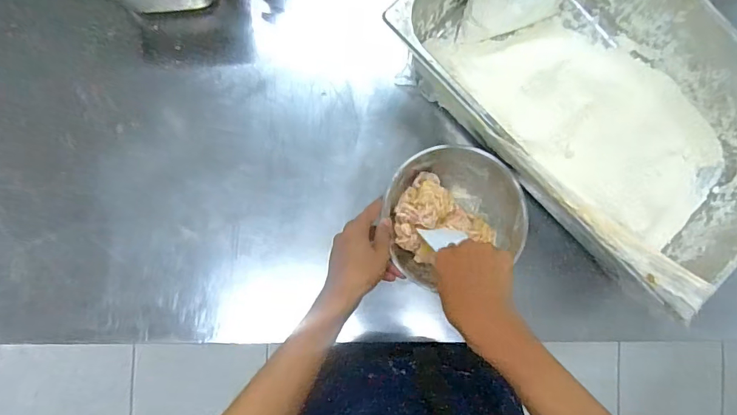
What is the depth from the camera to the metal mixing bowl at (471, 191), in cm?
62.6
